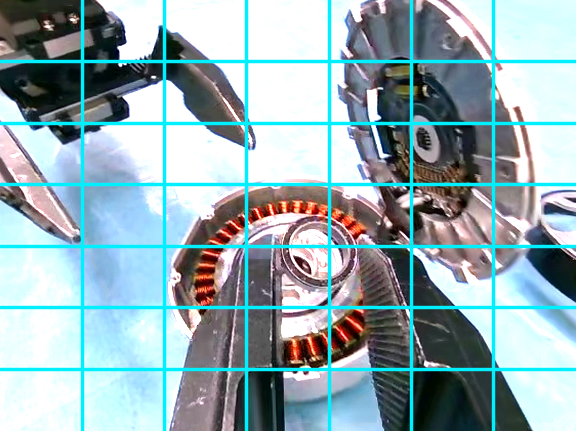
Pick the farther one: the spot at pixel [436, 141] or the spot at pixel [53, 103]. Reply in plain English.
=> Of the spot at pixel [436, 141] and the spot at pixel [53, 103], the more distant from the viewpoint is the spot at pixel [53, 103].
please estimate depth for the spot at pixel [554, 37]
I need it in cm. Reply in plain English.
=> The depth of the spot at pixel [554, 37] is 33.2 cm.
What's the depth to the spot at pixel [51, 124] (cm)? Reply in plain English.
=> The distance between the camera and the spot at pixel [51, 124] comes out to 17.9 cm.
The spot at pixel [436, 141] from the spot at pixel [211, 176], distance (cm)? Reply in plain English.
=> The spot at pixel [211, 176] lies at a distance from the spot at pixel [436, 141] of about 15.0 cm.
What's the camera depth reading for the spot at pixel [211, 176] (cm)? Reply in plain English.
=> The spot at pixel [211, 176] is at a depth of 24.0 cm.
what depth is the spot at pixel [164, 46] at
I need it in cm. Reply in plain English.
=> Along the camera's viewing axis, the spot at pixel [164, 46] is 19.2 cm out.
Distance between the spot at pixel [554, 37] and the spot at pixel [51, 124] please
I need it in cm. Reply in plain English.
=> The segment joining the spot at pixel [554, 37] and the spot at pixel [51, 124] has a length of 37.1 cm.
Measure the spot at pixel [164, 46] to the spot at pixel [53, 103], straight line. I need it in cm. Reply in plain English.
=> The 3D distance between the spot at pixel [164, 46] and the spot at pixel [53, 103] comes to 5.7 cm.
